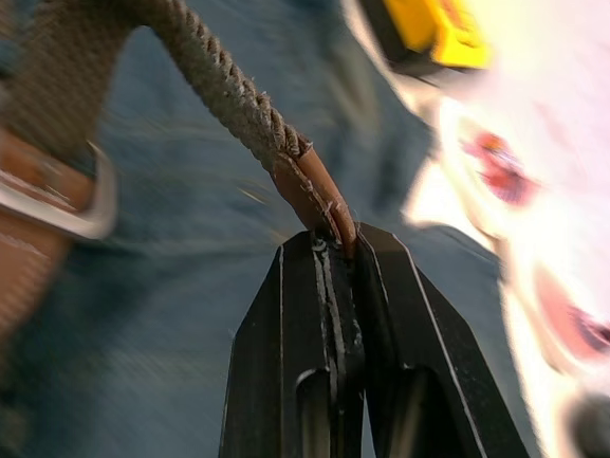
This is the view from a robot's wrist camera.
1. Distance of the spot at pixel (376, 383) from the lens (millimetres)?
63 mm
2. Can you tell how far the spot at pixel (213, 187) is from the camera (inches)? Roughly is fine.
8 in
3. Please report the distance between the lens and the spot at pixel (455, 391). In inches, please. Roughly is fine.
2 in
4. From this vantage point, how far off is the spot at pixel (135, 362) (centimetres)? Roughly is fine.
15 cm
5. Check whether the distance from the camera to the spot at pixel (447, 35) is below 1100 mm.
yes
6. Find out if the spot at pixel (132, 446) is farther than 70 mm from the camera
yes
